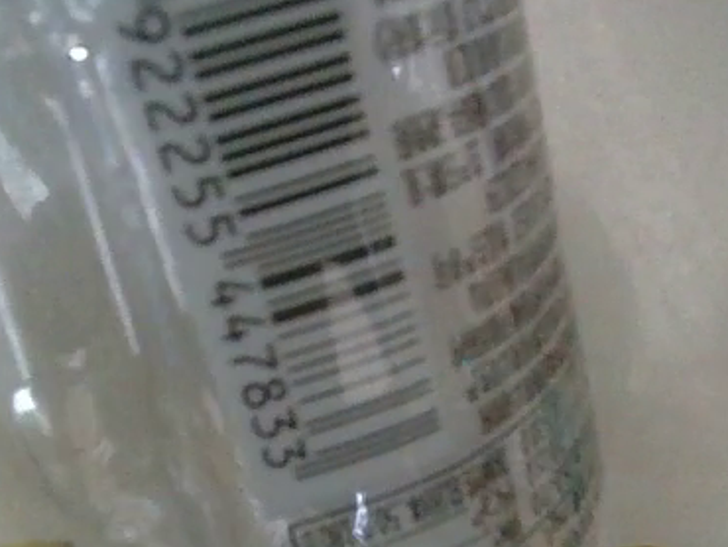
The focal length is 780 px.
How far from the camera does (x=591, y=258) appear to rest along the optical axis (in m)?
0.09

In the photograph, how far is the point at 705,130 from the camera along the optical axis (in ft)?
0.29

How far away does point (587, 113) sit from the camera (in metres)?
0.09

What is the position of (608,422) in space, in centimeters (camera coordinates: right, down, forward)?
(3.2, 2.0, 10.2)

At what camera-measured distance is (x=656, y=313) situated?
0.10 meters

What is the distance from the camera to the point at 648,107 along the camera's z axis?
0.09 meters

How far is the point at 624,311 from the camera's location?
0.317 ft

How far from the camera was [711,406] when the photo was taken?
0.10 metres

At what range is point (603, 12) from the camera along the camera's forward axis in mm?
85

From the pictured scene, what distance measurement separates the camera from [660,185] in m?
0.09
